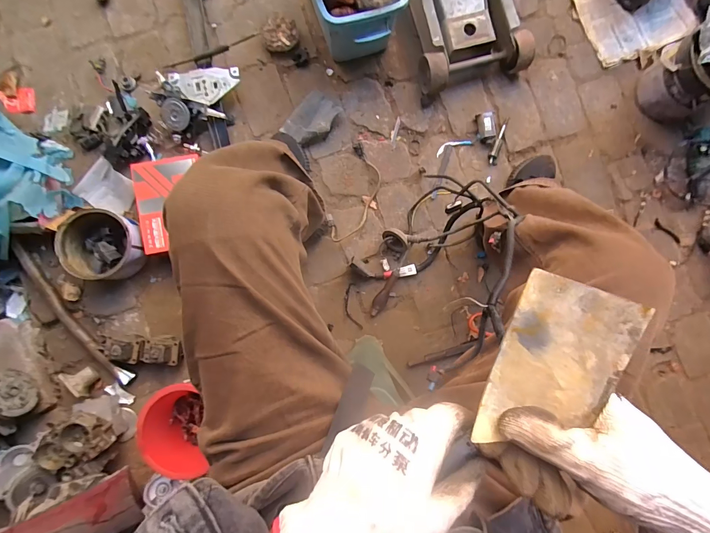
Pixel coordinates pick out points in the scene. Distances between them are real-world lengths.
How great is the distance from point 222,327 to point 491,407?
268 mm

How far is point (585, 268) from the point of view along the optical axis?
0.425 m

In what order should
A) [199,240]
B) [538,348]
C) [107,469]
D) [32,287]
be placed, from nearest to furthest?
[538,348] < [199,240] < [107,469] < [32,287]

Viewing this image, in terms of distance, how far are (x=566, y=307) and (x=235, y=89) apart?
0.903 metres

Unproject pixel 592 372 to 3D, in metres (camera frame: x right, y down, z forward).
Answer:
(0.153, 0.068, 0.228)

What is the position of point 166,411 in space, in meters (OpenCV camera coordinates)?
(-0.399, 0.305, 0.747)

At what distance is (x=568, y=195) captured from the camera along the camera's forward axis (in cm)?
59.5

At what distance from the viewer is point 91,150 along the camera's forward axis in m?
0.869

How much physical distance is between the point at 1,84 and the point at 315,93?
2.565ft

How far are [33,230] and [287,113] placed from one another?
64.4 cm

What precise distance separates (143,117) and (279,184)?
1.931 ft

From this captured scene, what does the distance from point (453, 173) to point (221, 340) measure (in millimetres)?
697

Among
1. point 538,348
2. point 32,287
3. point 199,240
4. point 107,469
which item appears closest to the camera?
point 538,348

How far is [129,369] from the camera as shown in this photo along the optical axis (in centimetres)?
80.7

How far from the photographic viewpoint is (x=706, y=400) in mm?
858

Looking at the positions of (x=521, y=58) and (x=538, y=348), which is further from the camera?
(x=521, y=58)

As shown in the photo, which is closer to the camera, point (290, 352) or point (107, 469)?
point (290, 352)

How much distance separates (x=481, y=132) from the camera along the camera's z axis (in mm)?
862

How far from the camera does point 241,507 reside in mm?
242

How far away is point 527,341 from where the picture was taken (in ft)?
0.768

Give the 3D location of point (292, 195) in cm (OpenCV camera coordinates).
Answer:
(-9.1, -10.3, 51.5)

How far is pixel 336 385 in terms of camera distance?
425 mm
